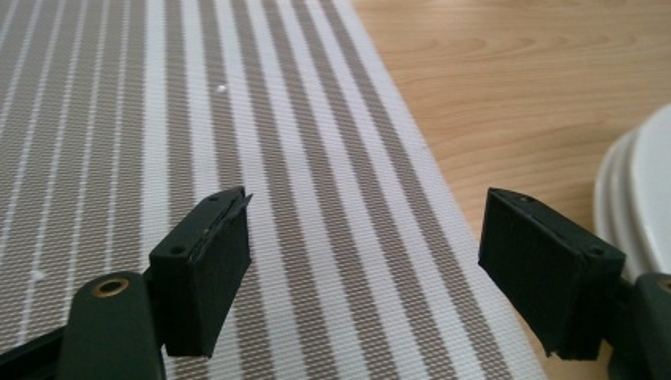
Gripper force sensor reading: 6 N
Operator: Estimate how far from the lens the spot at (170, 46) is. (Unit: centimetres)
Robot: 21.3
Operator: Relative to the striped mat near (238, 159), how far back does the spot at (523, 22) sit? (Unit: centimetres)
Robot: 13.0
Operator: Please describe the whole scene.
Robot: A woven mat with white and greyish-brown stripes lies on a light wood-grain surface. Some white rounded objects, possibly stacked plates, are partly in view at the right edge. Two dark gripper fingers reach in from the bottom of the photo.
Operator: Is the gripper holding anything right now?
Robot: No, the gripper is open and there is nothing between its fingers.
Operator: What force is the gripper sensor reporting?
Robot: The gripper force sensor is reporting 6 N.
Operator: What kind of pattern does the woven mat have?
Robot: Stripes of white and greyish brown
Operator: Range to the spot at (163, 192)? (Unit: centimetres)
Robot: 15.8
